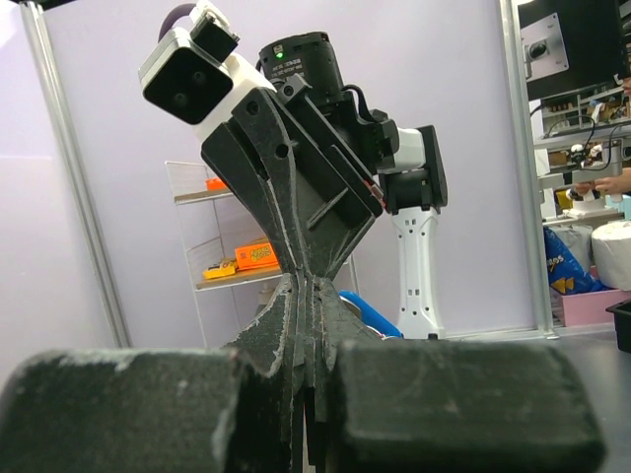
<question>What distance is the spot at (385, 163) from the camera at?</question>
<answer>~35.7 centimetres</answer>
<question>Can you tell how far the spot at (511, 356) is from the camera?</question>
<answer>~3.5 centimetres</answer>
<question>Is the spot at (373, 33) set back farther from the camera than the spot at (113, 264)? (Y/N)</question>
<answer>N</answer>
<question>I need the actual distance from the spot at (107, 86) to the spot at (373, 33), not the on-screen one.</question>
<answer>~62.3 centimetres</answer>
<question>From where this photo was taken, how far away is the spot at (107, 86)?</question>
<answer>~90.5 centimetres</answer>
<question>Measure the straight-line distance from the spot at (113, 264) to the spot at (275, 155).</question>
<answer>~94.7 centimetres</answer>
